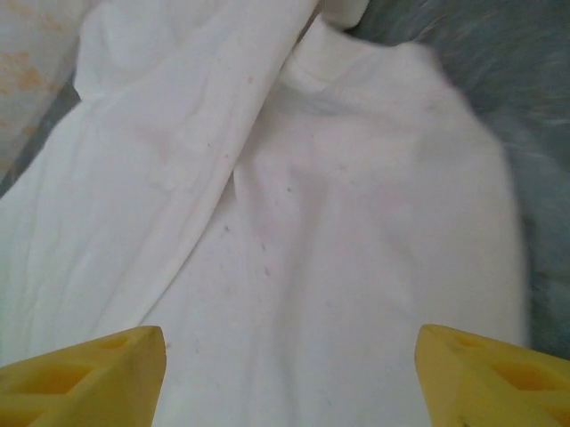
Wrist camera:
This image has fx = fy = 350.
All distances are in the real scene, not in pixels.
The segment joining the spot at (350, 318) and the spot at (533, 373) has a length of 134 mm.
The segment joining the spot at (101, 236) and the spot at (399, 371) has a length of 284 mm.
The segment joining the spot at (228, 135) and the spot at (138, 306) has a length of 166 mm.
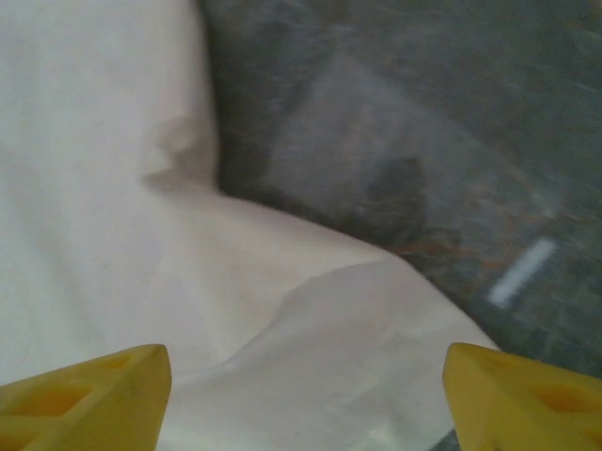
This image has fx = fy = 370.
The segment joining the spot at (334, 278) and the spot at (198, 98) has a length of 109 mm.
The segment joining the spot at (557, 190) and the spot at (108, 234) has a length of 216 mm.
The segment joining the spot at (423, 53) and the spot at (17, 282) has a length of 254 mm.
